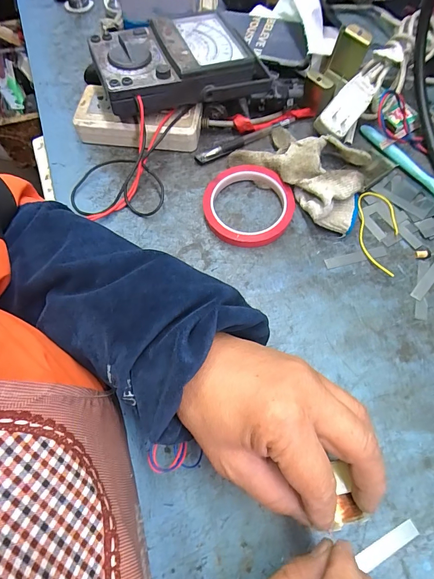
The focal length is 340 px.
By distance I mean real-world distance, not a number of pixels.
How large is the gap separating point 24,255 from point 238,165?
244 millimetres

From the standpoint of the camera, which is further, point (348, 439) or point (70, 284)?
point (70, 284)

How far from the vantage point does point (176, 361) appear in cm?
20.0

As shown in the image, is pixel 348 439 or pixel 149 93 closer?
pixel 348 439

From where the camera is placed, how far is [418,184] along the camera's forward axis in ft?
1.267

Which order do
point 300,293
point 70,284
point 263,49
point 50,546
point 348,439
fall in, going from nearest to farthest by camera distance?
point 50,546
point 348,439
point 70,284
point 300,293
point 263,49

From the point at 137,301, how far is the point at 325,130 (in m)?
0.316

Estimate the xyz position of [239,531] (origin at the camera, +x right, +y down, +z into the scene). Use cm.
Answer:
(1.7, 18.5, 25.8)

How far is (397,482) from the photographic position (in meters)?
0.270

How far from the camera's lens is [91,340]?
0.219m

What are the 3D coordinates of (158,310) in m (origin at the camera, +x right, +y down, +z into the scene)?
(-0.038, 0.014, 0.221)

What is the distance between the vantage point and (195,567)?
0.816 ft

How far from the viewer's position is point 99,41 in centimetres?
37.6

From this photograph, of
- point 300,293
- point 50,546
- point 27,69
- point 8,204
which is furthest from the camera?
point 27,69

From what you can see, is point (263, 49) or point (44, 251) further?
point (263, 49)

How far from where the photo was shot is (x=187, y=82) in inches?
14.29

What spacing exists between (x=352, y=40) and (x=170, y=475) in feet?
1.656

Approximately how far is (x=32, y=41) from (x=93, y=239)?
0.442 m

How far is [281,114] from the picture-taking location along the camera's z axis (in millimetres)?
430

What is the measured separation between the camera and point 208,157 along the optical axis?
0.410 metres

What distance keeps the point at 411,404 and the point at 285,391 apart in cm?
17.8

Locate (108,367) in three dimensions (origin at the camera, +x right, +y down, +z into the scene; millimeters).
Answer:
(-70, 51, 218)

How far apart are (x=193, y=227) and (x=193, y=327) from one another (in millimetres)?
185
